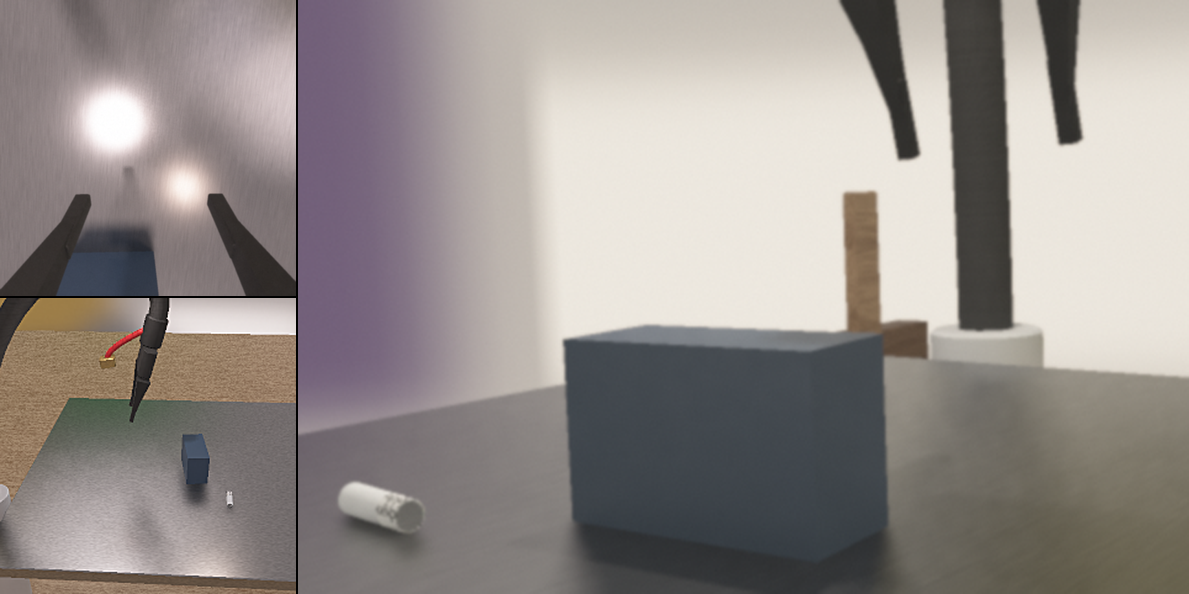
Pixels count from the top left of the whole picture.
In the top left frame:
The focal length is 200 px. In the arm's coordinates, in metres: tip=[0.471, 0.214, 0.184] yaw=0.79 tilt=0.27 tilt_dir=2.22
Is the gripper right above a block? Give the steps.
Block: pixel (110, 275)
Spot straight below the gripper: (143, 158)
Offset right in the picture ≈ -0.044 m
Offset up in the picture ≈ -0.139 m
Picture right, in the arm's axes = (cos(yaw), sin(yaw)) = (cos(0.79), sin(0.79)) = (0.704, 0.710)
Picture up, in the arm's axes = (-sin(yaw), cos(yaw)) = (-0.710, 0.704)
Move = offset right · picture right + offset up · picture up = -0.044 · (0.704, 0.710) + (-0.139) · (-0.710, 0.704) = (0.068, -0.129) m
Target = tip + move = (0.471, 0.214) + (0.068, -0.129) = (0.539, 0.085) m
Distance to move = √(0.068² + (-0.129)²) = 0.146 m
Lined up (within 0.02 m)? 0.146 ≥ 0.02, so no
